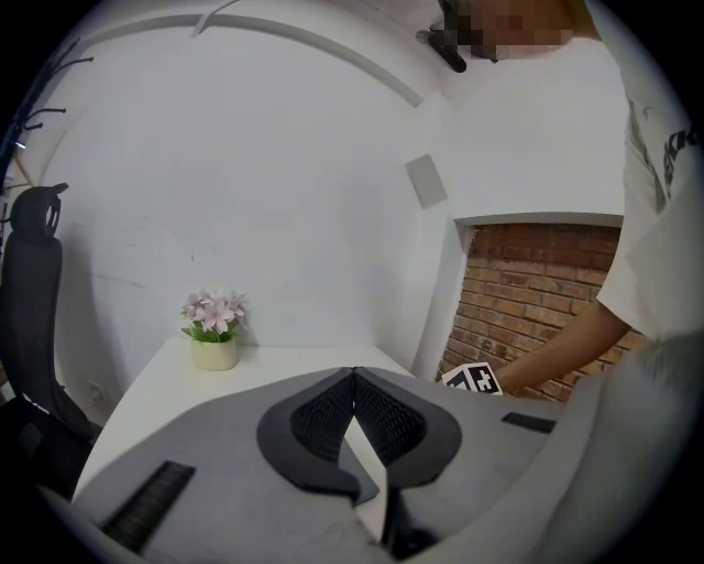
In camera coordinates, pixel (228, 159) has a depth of 38.8 cm.
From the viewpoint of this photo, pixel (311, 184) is 53.3 cm away.
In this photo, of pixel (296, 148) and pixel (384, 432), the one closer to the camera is pixel (384, 432).
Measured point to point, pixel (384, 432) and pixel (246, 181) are 64.9 cm apart.
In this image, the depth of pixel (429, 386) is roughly 6.9 cm.
